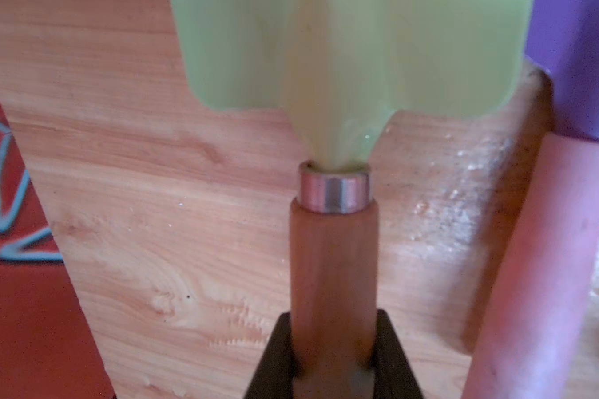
Prompt: lateral offset of the handle near (x=541, y=291) from the gripper fingers? Answer in inches. Digits only. Count left as positive.
Response: -2.3

Prompt: To point directly at the handle near (x=541, y=291), which way does the arm need to shift in the wrist camera view, upward or downward?
Response: up

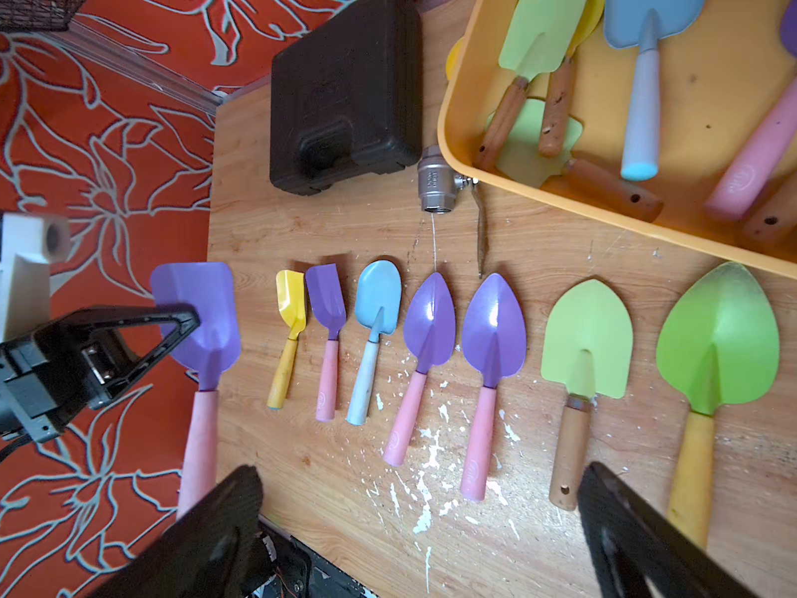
Prompt: lateral offset of the purple shovel near (x=429, y=322) from the gripper fingers? Answer in inches. Digits only. Positive means left.
Response: -0.3

Prompt: To point directly at the storage box near (x=728, y=67), which way does the arm need to shift in the wrist camera view, upward or downward?
Response: up

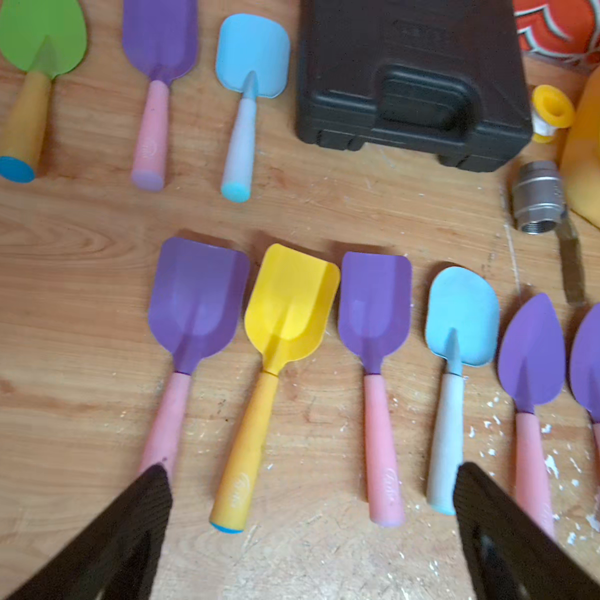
Prompt: lateral offset of the purple shovel near (x=375, y=276) from the gripper fingers? Answer in inches. Digits only. Use signs: + is left.
Response: -2.3

Prompt: To point directly at the handle near (x=232, y=503), which way does the arm need to shift in the wrist camera view, upward or downward?
Response: down

